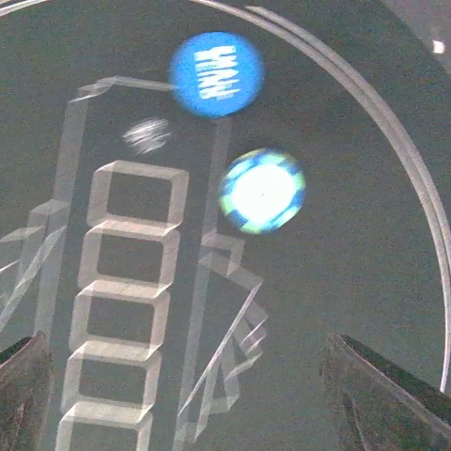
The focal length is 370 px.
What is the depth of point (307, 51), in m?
0.217
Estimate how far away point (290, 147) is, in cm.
21.5
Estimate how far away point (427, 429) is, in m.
0.056
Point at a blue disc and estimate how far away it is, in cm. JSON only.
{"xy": [215, 70], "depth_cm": 21.1}
